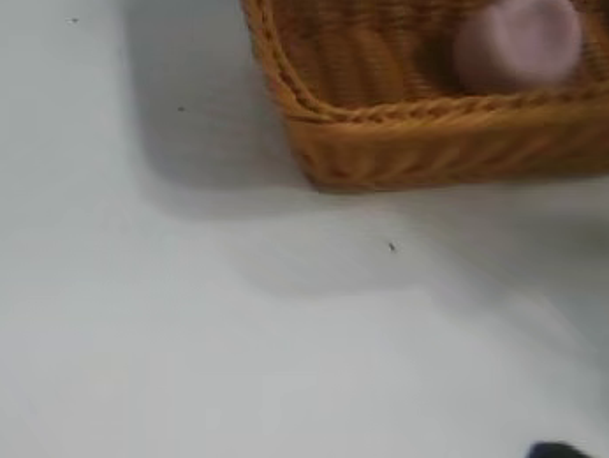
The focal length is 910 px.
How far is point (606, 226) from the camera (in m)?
0.43
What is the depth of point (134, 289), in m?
0.40
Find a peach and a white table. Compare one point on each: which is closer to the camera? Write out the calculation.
Peach: at (518, 37), depth ≈ 44.1 cm
White table: at (29, 307), depth ≈ 39.7 cm
Compare the depths: 39.7 < 44.1
Answer: white table
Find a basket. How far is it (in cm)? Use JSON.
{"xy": [382, 120], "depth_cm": 36.9}
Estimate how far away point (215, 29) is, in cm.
51.3
